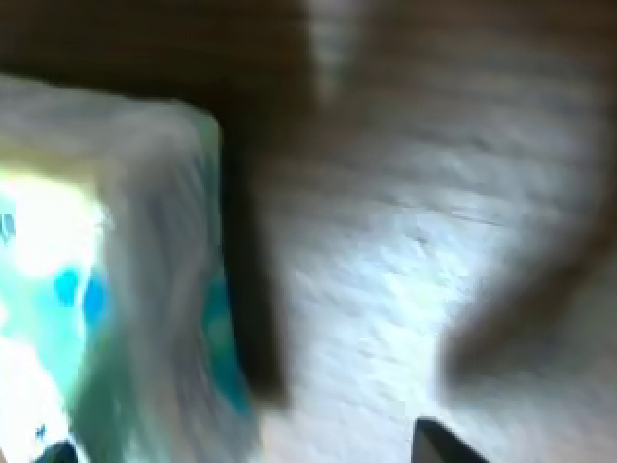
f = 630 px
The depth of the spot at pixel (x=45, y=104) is 8.6 centimetres.
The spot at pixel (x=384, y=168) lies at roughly 8.6 centimetres from the camera.
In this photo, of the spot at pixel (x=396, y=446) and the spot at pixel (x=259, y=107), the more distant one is the spot at pixel (x=396, y=446).
